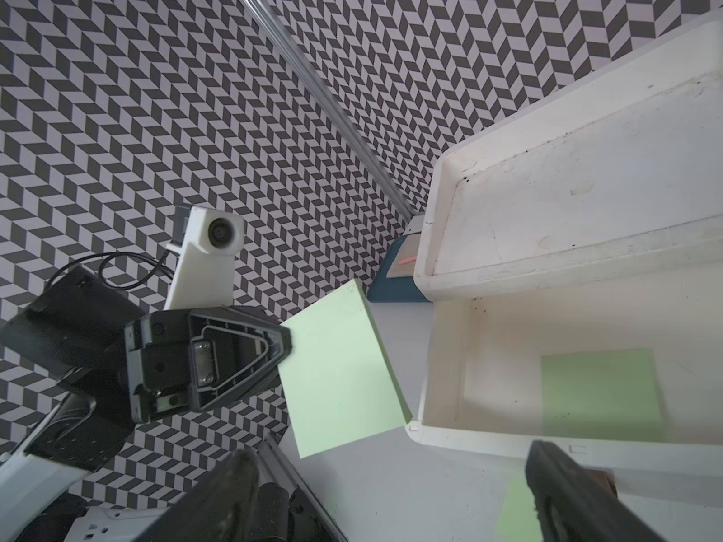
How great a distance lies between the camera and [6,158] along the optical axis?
469 millimetres

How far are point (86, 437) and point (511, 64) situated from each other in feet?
2.324

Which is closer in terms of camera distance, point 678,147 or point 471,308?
point 678,147

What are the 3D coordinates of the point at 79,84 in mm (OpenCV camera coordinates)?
(-467, -288, 513)

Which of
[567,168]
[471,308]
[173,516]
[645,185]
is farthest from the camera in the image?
[471,308]

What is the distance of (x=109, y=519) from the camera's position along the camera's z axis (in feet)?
1.089

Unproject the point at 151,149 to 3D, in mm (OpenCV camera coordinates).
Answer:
(-394, -212, 578)

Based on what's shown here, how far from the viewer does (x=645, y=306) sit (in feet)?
0.750

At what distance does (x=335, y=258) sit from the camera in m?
0.839

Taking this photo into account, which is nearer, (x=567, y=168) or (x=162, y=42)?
(x=567, y=168)

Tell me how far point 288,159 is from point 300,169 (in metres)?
0.035

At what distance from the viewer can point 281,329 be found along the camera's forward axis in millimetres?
188

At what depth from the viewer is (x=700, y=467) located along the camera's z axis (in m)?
0.135

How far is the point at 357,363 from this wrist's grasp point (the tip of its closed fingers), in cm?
7.3

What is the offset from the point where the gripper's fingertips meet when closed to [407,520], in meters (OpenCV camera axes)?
(0.057, 0.266, 0.314)

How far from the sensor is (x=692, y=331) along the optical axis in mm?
205

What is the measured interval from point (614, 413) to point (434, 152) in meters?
0.645

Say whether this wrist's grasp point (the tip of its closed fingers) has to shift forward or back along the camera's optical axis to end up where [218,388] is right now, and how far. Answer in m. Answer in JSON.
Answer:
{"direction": "forward", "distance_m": 0.110}

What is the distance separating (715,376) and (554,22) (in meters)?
0.470

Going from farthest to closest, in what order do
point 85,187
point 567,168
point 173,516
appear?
1. point 85,187
2. point 567,168
3. point 173,516

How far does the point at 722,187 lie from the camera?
0.175 metres

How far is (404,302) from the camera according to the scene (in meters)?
0.669

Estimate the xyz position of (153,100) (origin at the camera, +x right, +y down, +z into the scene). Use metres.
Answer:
(-0.386, -0.296, 0.575)

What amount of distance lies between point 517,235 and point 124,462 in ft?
2.508

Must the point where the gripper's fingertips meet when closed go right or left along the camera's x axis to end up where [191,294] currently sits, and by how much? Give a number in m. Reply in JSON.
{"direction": "left", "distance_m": 0.130}

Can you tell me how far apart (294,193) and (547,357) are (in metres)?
0.648

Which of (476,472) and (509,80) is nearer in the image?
(476,472)
